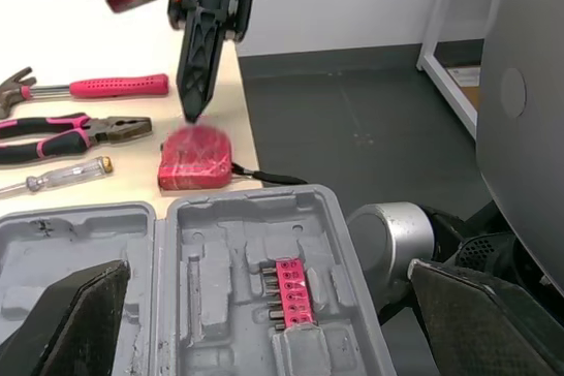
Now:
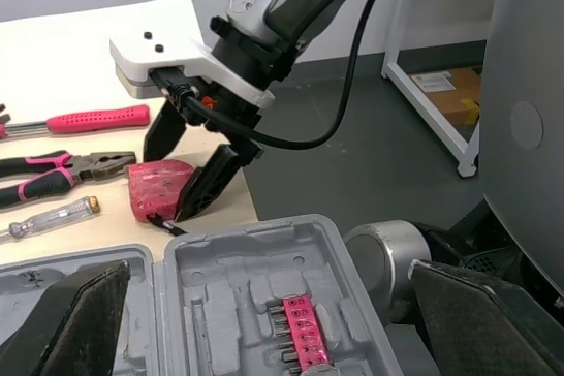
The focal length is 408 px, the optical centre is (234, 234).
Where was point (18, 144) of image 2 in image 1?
[41, 105]
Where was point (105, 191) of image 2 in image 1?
[119, 153]
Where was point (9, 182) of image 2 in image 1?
[30, 139]
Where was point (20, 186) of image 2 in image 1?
[39, 143]
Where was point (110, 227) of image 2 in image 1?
[119, 186]
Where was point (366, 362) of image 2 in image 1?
[351, 326]
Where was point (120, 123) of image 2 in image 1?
[139, 90]
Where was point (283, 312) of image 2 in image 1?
[275, 273]
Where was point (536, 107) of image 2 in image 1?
[525, 72]
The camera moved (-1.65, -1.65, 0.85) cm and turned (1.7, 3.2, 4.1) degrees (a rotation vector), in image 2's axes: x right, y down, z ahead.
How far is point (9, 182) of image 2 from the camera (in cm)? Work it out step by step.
Match in image 1: (30, 139)
Lens distortion: small
With the camera's turn undone = (30, 139) rotated by (-1.7, -3.2, -4.1) degrees = (-4, 165)
Shift in y = 165 - 182 = -17 px
Pixels from centre = 165 - 234 = -69 px
Depth = (focal length · move down - pixels from centre · move ahead) / shift = (408 · (-1.65) - (-69) · 0.85) / (-17) = (-673.2 - (-58.65)) / (-17) = -614.55 / (-17) = 36.1 cm
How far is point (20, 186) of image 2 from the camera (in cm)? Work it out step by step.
Match in image 1: (39, 143)
Lens distortion: small
With the camera's turn undone = (39, 143) rotated by (-1.7, -3.2, -4.1) degrees = (6, 168)
Shift in y = 168 - 186 = -18 px
Pixels from centre = 168 - 234 = -66 px
Depth = (focal length · move down - pixels from centre · move ahead) / shift = (408 · (-1.65) - (-66) · 0.85) / (-18) = (-673.2 - (-56.1)) / (-18) = -617.1 / (-18) = 34.3 cm
